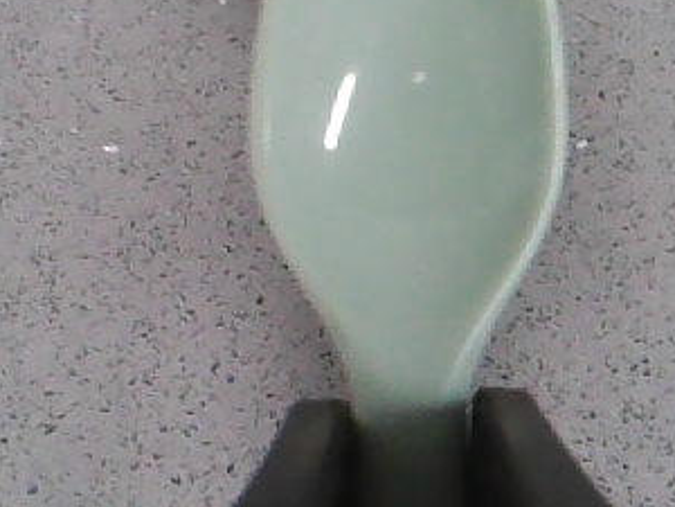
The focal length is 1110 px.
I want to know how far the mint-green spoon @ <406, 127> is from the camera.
15.5 centimeters
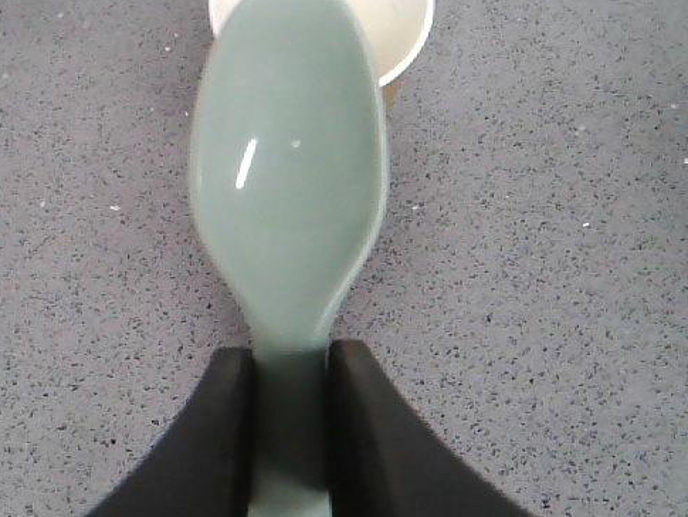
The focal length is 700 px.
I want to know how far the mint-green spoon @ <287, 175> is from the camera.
13.5 centimeters
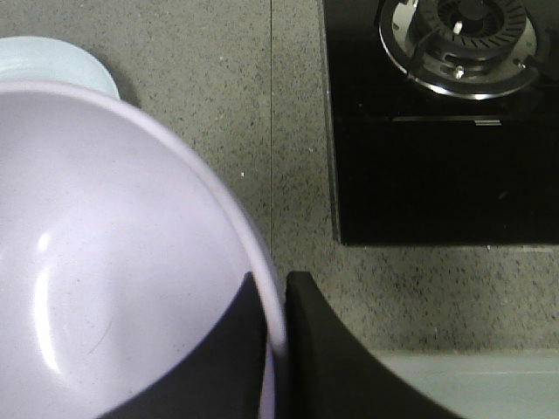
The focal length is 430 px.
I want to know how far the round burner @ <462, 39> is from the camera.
43.3 centimeters
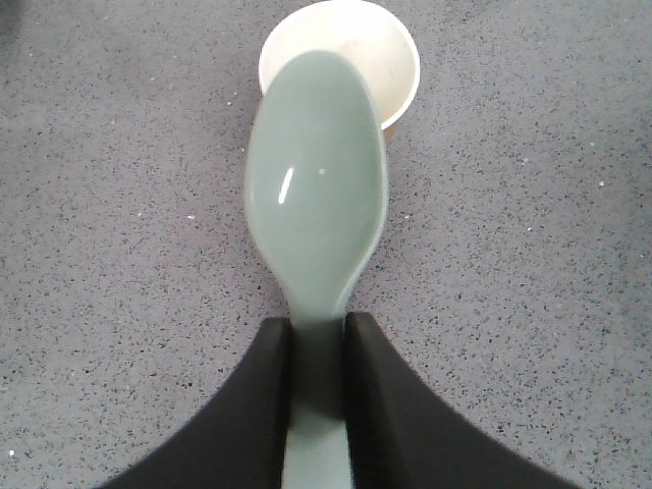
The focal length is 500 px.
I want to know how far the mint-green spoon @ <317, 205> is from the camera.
14.4 centimeters
